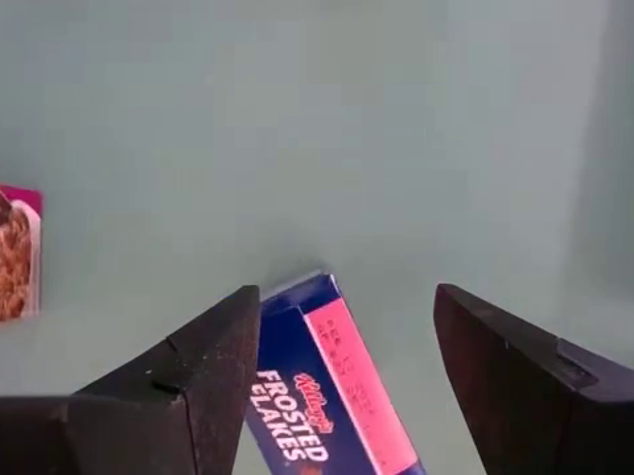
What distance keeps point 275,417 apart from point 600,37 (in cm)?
28.4

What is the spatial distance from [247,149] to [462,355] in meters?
0.201

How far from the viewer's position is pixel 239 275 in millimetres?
262

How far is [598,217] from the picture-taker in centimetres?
25.6

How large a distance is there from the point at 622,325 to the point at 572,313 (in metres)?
0.031

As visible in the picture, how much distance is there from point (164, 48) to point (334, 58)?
0.104m

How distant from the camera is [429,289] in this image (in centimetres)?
25.8

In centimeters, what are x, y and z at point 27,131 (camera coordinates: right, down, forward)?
(-18.1, -6.6, 26.7)

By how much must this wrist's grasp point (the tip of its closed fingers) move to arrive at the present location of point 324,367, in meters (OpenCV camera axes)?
(-0.010, 0.018, 0.015)

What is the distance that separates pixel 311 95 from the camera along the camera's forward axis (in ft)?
0.849

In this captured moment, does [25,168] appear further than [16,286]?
Yes

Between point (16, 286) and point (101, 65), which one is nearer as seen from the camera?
point (16, 286)

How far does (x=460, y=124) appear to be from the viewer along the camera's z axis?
0.847 ft

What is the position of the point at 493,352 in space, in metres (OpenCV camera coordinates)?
(0.032, 0.021, 0.078)

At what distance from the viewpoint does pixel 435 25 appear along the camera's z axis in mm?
259

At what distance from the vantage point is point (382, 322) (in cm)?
25.9

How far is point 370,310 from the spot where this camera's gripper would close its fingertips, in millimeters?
154

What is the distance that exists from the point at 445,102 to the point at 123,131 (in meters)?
0.198

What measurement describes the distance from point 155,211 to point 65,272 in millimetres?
68

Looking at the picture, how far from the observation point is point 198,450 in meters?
0.067

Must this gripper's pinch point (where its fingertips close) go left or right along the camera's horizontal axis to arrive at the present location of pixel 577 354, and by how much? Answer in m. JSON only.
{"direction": "right", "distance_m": 0.031}

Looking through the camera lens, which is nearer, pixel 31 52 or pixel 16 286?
pixel 16 286

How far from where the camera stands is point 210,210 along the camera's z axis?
0.263 m

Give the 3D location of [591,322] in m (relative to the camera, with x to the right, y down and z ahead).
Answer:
(0.166, 0.051, 0.256)

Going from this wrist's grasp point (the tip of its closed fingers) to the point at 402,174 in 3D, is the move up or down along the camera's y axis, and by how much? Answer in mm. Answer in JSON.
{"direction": "up", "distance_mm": 57}
